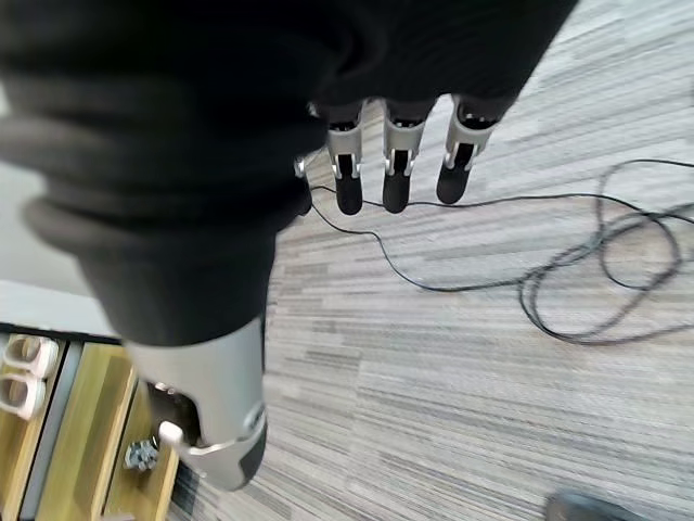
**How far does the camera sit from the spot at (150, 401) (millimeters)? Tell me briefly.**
63 mm.

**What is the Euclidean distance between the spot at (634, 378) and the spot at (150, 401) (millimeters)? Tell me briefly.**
Straight line: 650 mm.

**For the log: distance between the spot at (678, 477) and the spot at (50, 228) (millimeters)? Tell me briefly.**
The distance is about 681 mm.

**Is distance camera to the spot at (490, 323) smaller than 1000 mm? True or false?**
True

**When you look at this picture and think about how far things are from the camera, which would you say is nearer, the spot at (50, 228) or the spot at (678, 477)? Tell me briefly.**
It looks like the spot at (50, 228) is nearer.

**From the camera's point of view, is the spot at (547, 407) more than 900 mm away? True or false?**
False

